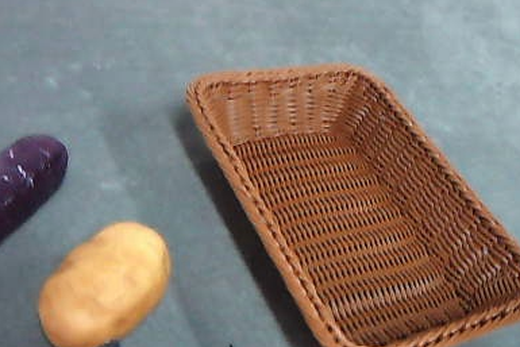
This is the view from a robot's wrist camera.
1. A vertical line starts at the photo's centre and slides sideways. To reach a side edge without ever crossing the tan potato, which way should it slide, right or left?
Right.
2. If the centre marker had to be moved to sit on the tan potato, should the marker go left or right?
Left.
